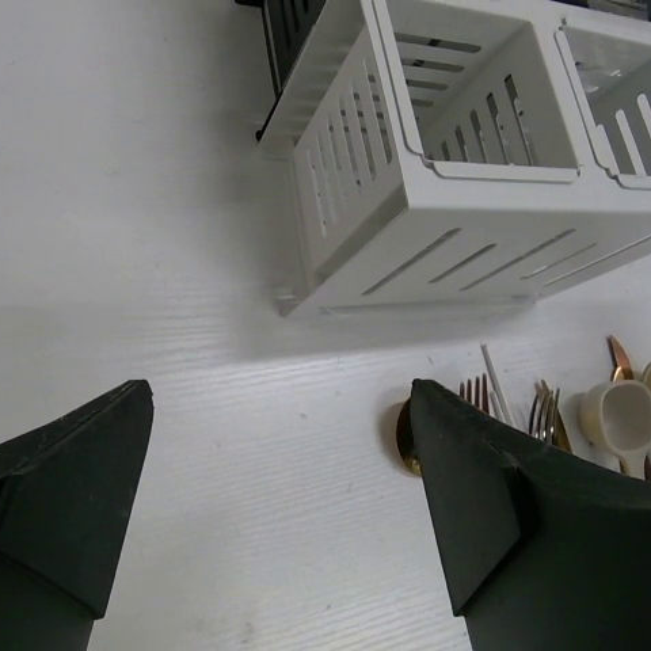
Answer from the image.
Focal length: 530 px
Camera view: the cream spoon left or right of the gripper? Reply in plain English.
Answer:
My answer: right.
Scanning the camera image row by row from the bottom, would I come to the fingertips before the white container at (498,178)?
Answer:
Yes.
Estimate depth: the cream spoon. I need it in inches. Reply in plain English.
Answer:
Somewhere near 13.5 inches.
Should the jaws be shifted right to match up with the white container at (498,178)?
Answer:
Yes
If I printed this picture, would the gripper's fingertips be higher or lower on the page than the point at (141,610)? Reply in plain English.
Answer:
In the picture, the gripper's fingertips appear higher than the point at (141,610).
